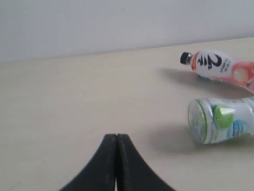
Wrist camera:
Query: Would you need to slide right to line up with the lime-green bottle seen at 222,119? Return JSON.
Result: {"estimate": true}
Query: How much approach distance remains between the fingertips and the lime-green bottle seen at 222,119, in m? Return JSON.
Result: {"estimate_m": 0.177}
